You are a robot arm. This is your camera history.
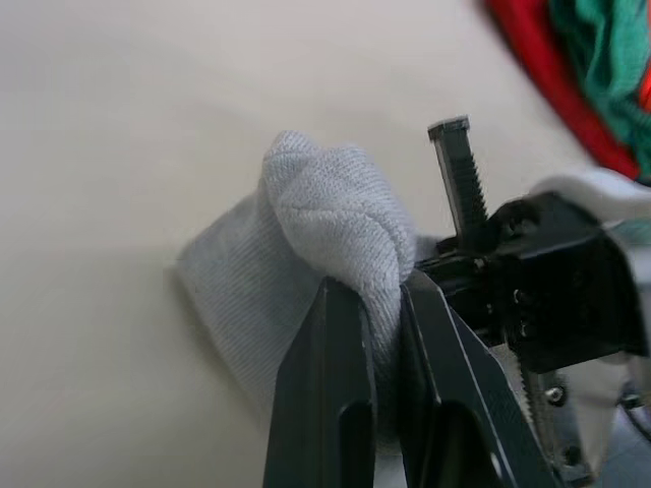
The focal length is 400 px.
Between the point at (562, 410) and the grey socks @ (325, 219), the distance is 0.112 m.
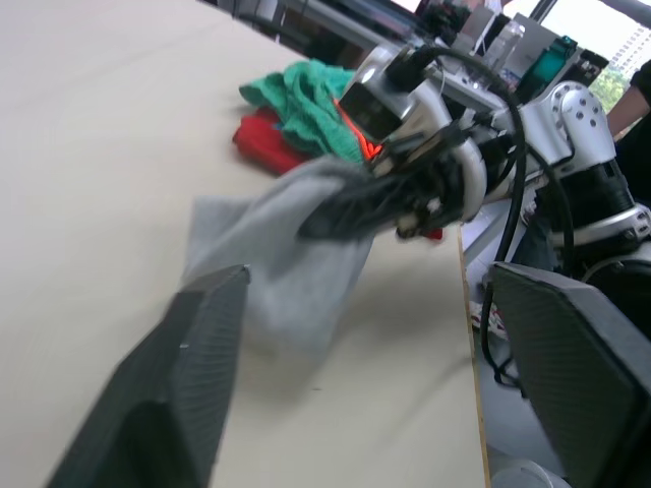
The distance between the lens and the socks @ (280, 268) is 0.209 m.
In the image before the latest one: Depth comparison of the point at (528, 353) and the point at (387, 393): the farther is the point at (528, 353).
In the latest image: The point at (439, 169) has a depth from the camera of 0.231 m.
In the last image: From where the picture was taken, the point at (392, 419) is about 0.222 m away.
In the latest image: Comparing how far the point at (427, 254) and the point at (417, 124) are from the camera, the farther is the point at (427, 254).
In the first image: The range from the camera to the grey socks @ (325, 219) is 0.079 m.
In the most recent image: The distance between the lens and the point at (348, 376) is 0.226 m.
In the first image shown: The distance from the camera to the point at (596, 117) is 0.371 m.
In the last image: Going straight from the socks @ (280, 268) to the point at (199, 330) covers 0.143 m.
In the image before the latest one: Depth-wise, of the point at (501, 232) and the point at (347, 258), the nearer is the point at (347, 258).
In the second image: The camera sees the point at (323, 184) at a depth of 0.219 m.
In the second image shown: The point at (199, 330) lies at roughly 0.067 m from the camera.
